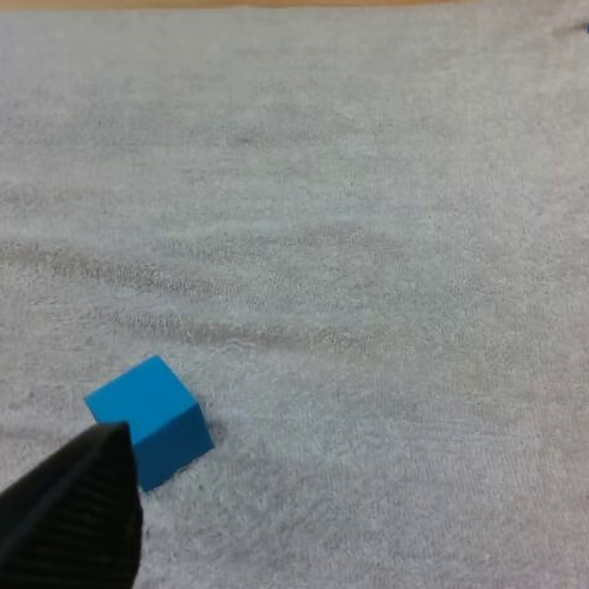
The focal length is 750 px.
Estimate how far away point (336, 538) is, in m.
0.319
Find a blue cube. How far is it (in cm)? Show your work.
Location: (147, 398)
Edges: (122, 375), (183, 466)
Size in the image = √((183 - 122)² + (466 - 375)²) = 110 px
True size ≈ 5.0 cm
Distance = focal length × true size / size in the image = 750 × 5.0 / 110 = 34.1 cm
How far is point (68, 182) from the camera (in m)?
0.488
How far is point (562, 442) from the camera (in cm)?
34.3
